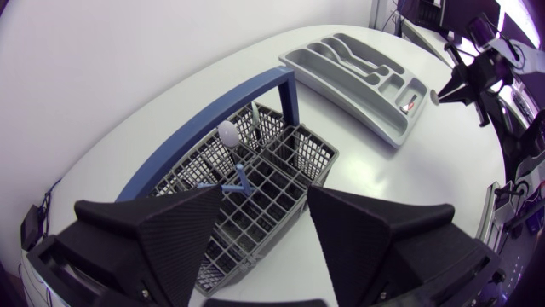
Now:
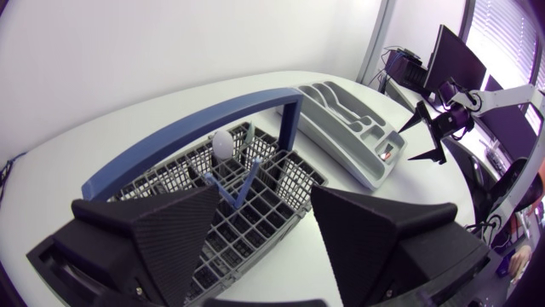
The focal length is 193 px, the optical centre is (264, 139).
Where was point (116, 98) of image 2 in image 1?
[130, 102]
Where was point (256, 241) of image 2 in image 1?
[267, 226]
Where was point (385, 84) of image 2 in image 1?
[400, 26]
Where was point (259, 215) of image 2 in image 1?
[269, 199]
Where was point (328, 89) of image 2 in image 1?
[339, 43]
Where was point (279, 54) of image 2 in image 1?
[282, 14]
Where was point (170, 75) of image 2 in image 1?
[176, 64]
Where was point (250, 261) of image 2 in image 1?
[263, 245]
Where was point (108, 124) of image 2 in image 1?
[129, 129]
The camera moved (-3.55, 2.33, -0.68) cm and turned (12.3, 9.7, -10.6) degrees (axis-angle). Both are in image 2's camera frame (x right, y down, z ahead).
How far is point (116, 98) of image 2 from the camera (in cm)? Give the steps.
Match in image 1: (130, 102)
Lens distortion: too large to triangulate
Depth ≈ 43.9 cm
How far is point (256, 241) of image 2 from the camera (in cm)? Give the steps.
Match in image 1: (267, 226)
Lens distortion: too large to triangulate
Depth ≈ 15.9 cm
